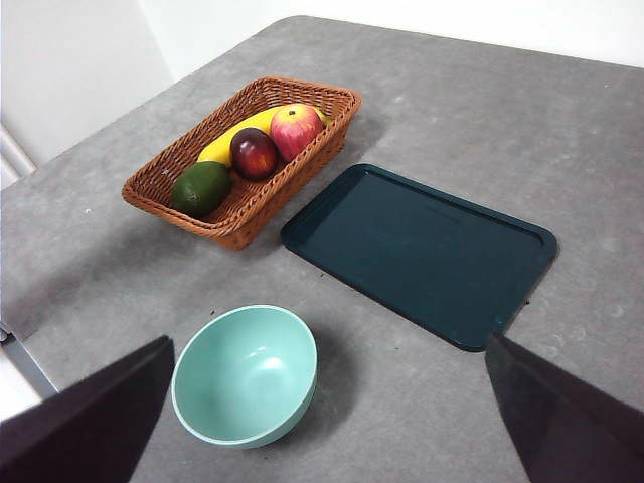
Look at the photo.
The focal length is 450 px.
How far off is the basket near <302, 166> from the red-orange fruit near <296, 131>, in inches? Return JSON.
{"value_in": 2.4}
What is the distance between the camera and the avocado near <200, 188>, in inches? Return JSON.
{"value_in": 21.4}
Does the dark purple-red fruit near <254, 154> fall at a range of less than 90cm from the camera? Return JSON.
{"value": true}
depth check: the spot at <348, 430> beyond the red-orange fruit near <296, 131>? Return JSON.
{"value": false}
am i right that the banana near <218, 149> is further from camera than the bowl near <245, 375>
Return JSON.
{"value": true}
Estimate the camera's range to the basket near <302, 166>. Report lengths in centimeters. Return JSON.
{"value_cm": 53.5}
